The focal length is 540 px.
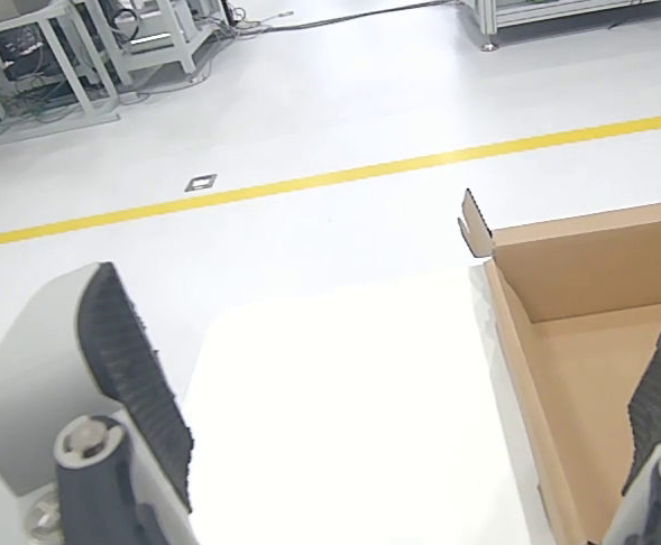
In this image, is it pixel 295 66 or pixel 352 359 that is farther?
pixel 295 66

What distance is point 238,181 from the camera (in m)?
2.327

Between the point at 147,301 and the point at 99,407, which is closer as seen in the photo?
the point at 99,407

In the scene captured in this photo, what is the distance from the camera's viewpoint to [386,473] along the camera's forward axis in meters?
0.338

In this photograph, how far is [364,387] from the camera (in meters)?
0.397

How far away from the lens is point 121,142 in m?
2.976

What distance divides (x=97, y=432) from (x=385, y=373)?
33.0 cm

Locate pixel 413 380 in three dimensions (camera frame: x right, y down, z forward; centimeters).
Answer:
(6.2, 8.0, 39.2)

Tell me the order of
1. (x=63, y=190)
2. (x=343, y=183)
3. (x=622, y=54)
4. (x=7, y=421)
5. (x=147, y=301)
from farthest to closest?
(x=63, y=190)
(x=622, y=54)
(x=343, y=183)
(x=147, y=301)
(x=7, y=421)

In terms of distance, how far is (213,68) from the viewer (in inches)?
143.43

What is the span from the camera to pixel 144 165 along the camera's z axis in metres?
2.684

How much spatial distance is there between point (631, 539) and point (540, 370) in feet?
0.941

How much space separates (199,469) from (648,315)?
34.4 cm

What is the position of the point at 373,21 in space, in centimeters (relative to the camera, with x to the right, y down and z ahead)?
(29.2, -171.3, 368.8)

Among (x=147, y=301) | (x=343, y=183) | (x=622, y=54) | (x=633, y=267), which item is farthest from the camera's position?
(x=622, y=54)

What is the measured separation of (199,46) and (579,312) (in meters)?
3.742

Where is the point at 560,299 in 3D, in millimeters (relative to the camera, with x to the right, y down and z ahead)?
(174, 21, 391)

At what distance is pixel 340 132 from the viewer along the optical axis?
8.076ft

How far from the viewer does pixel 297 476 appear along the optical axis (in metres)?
0.350

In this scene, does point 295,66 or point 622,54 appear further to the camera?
point 295,66

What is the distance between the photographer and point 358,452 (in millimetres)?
356

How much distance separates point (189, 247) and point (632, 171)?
157.5 cm

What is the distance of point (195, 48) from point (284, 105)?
3.767ft
